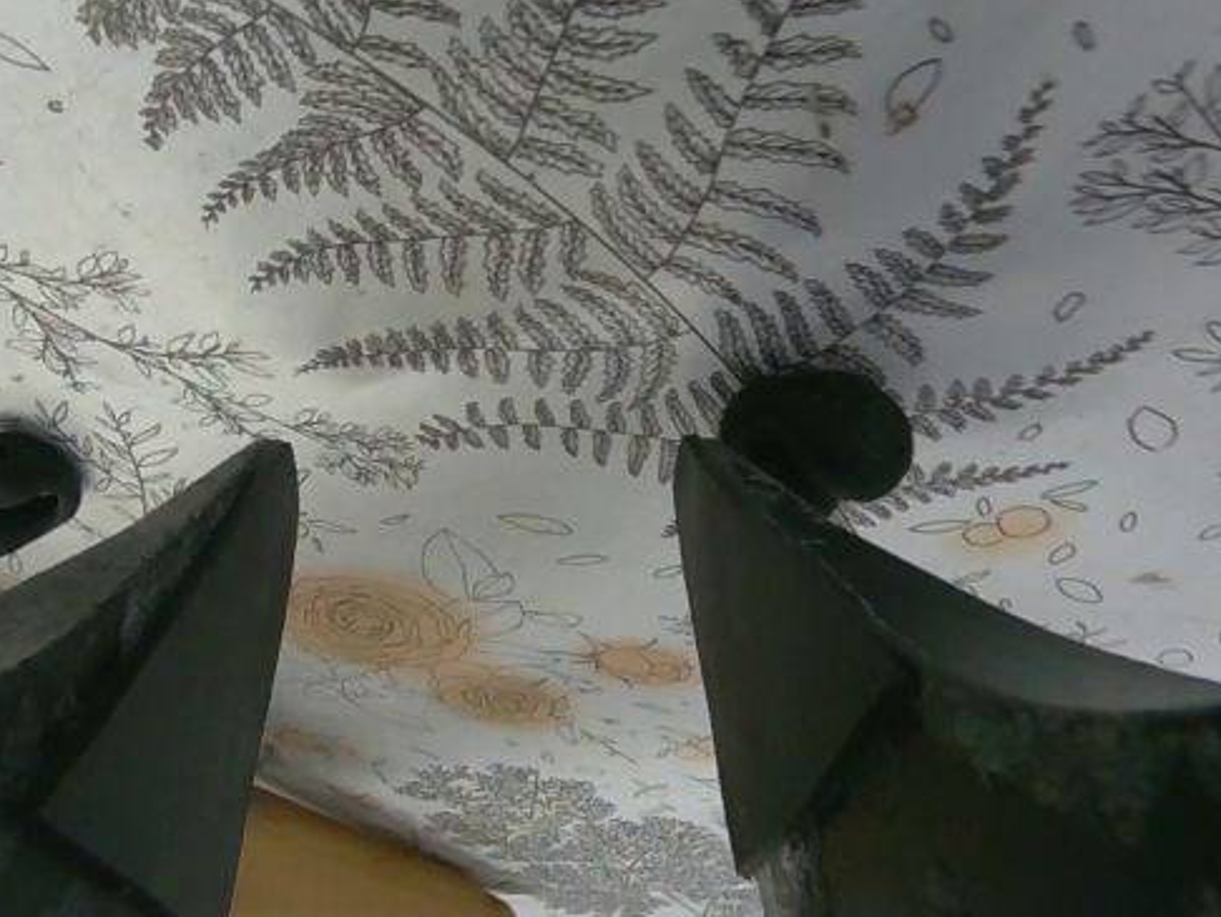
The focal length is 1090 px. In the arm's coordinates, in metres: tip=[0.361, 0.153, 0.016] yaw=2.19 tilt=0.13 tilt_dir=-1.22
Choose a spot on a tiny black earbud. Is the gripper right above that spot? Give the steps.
Tiny black earbud: at (11, 496)
Going straight down, the gripper lands at: (495, 389)
Error right in the picture: about -0.079 m
Error up in the picture: about -0.027 m
Picture right, in the arm's axes = (cos(yaw), sin(yaw)) = (cos(2.19), sin(2.19)) = (-0.580, 0.814)
Picture up, in the arm's axes = (-sin(yaw), cos(yaw)) = (-0.814, -0.580)
Move = error right * picture right + error up * picture up = -0.079 * (-0.580, 0.814) + (-0.027) * (-0.814, -0.580) = (0.068, -0.049) m
Goal = tip + move = (0.361, 0.153) + (0.068, -0.049) = (0.429, 0.104) m
Length of the move = sqrt(0.068^2 + (-0.049)^2) = 0.084 m
Lined up (within 0.02 m)? 0.084 >= 0.02, so no
